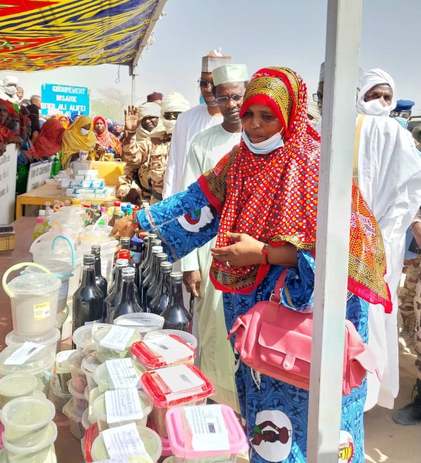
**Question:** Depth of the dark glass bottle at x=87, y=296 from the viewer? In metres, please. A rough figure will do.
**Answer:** 2.13 metres

